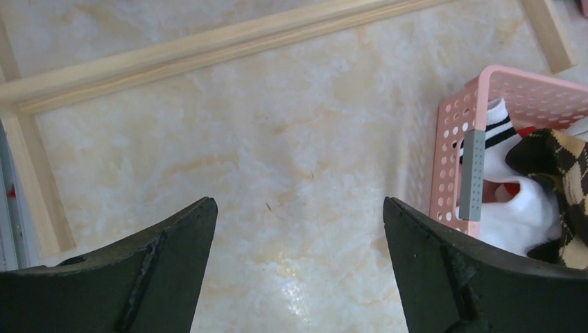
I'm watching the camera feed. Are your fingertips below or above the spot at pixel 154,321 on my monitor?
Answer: Above
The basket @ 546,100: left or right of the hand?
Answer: Right
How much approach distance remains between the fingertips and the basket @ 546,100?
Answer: 170 mm
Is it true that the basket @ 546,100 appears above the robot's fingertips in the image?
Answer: Yes
